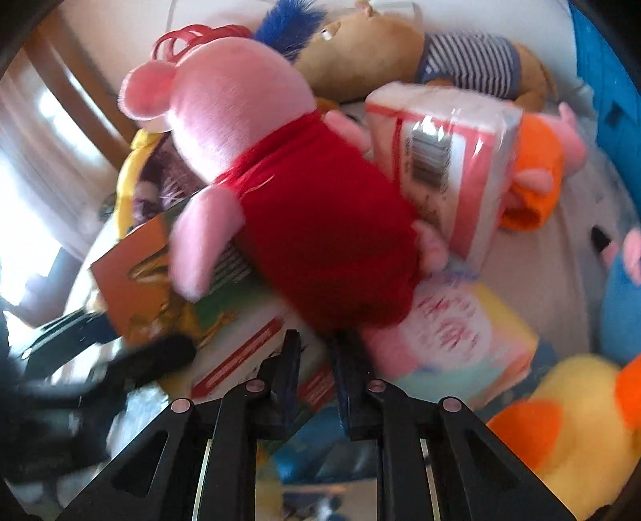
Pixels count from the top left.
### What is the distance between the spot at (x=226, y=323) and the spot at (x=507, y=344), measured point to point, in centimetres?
roughly 12.1 cm

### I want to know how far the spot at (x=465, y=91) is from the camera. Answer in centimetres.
The camera is 7.7 cm from the spot at (x=465, y=91).

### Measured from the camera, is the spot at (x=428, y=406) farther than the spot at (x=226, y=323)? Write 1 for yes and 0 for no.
0

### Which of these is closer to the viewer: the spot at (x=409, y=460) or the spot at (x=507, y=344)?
The spot at (x=409, y=460) is closest.

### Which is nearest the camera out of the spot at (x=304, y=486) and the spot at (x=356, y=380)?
The spot at (x=356, y=380) is in front.

